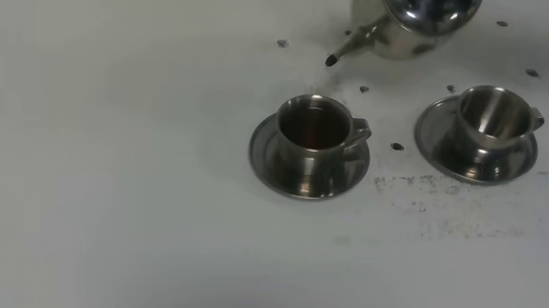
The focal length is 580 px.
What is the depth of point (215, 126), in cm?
46.6
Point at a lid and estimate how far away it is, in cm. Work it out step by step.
Location: (428, 12)
Edge pixels: (393, 13), (474, 13)
Apparent size = 474 - 393 = 81 px
Actual size ≈ 5.5 cm
Distance = focal length × actual size / apparent size = 580 × 5.5 / 81 = 39.4 cm
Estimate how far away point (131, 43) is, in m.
0.517
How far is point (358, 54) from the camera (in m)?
0.519
